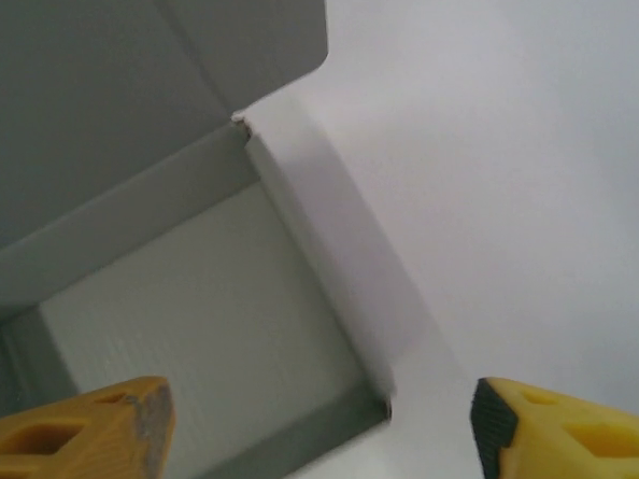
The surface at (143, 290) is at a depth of one hundred eighty-five millimetres.
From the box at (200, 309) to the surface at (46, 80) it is one hundred twelve millimetres.
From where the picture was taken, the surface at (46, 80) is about ninety-two millimetres away.
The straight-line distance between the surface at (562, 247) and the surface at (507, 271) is twenty-six millimetres.
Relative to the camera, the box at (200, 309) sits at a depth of one hundred eighty-three millimetres.
